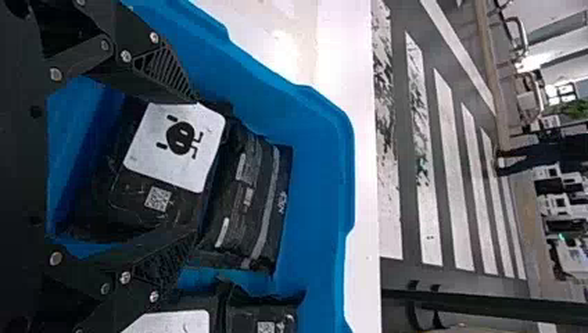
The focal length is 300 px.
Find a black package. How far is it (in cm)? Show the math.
Position in the image: (239, 243)
Endpoints: (232, 267), (264, 139)
Size in pixels = √((264 − 232)² + (267 − 139)²) = 132 px
Actual size ≈ 12.0 cm
Distance from the camera = focal length × actual size / size in pixels = 300 × 12.0 / 132 = 27.3 cm
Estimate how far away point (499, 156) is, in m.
5.116
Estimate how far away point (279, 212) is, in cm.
29.6
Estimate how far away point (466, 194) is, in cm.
336.9
